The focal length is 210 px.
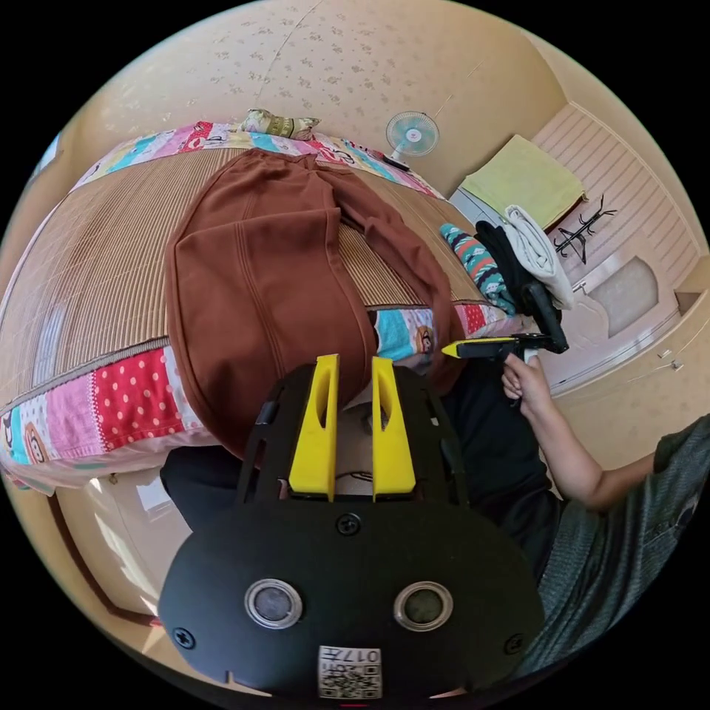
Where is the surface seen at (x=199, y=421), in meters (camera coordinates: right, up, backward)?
(-0.174, -0.066, -0.184)

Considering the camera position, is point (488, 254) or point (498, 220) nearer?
point (488, 254)

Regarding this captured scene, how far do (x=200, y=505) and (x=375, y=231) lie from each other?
0.530 metres

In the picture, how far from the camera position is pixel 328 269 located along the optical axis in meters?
0.303

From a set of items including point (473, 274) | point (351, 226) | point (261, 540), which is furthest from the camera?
point (473, 274)

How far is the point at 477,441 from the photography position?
1.186 feet

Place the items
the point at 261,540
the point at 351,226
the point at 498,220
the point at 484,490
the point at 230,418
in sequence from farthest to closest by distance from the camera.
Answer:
the point at 498,220
the point at 351,226
the point at 484,490
the point at 230,418
the point at 261,540

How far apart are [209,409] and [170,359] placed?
73 millimetres

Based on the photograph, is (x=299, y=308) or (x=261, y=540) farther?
(x=299, y=308)

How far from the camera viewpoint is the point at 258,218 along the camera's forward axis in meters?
0.240

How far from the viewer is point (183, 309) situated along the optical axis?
0.585 ft

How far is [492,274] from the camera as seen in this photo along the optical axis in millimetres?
512

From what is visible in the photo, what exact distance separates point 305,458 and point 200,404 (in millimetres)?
167

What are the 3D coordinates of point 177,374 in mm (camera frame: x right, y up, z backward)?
(-190, -13, -171)

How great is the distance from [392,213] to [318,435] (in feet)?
1.711

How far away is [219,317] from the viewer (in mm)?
196

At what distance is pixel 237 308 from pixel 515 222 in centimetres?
85.5

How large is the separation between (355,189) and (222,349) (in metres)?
0.475

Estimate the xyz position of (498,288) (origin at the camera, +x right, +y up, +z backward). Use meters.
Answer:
(0.410, 0.213, -0.505)

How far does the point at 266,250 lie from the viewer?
25.5 cm

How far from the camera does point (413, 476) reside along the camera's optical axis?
6.3cm

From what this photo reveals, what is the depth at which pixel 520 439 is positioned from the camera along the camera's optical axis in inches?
13.05
